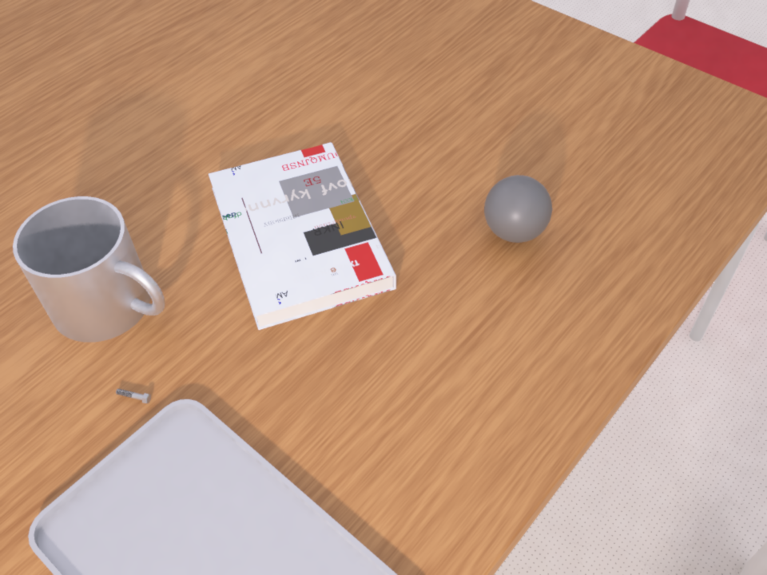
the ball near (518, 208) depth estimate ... 0.716 m
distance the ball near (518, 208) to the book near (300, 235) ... 0.199 m
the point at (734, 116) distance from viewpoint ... 0.867 m
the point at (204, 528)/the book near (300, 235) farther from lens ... the book near (300, 235)
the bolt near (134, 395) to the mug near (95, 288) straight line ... 0.092 m
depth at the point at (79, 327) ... 0.684 m
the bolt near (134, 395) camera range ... 0.660 m
